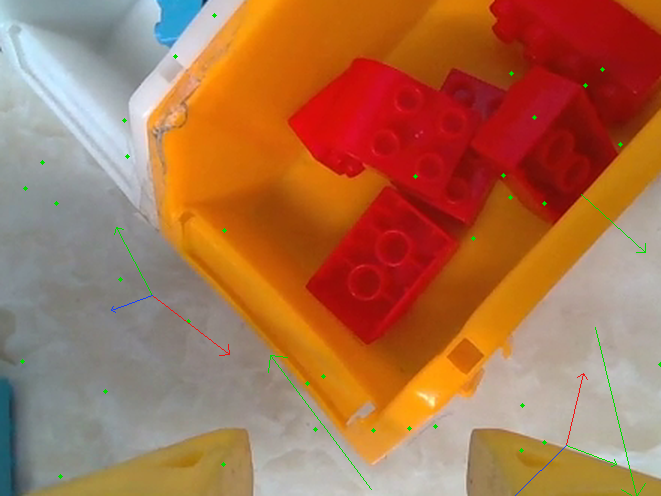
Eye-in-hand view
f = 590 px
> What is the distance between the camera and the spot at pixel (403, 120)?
18.8 cm
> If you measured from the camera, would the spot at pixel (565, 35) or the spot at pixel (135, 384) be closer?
The spot at pixel (565, 35)
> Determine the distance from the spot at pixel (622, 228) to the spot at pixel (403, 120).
9.0 cm
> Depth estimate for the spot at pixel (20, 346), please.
29.3 cm
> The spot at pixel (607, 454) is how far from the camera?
20.2 cm
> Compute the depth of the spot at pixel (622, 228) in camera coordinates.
20.7 cm
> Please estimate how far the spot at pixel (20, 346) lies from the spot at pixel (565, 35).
27.7 cm
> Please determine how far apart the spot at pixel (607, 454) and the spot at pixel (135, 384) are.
19.6 cm
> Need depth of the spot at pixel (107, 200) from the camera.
28.4 cm
